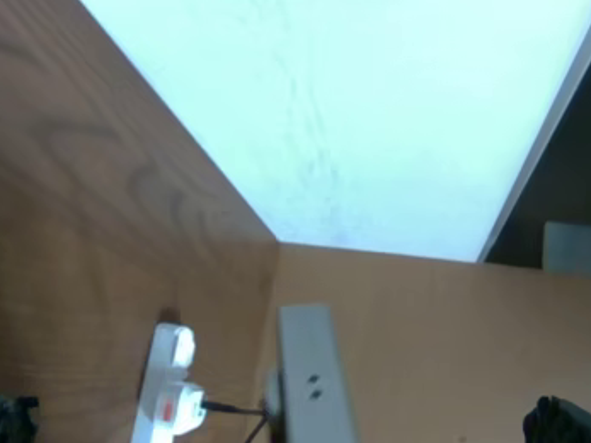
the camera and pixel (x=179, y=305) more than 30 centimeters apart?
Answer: Yes
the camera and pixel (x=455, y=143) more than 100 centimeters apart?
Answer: No
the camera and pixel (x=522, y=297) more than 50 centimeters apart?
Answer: Yes
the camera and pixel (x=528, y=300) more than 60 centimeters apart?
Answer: Yes
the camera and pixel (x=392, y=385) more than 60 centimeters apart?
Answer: Yes
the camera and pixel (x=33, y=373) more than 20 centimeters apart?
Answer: Yes
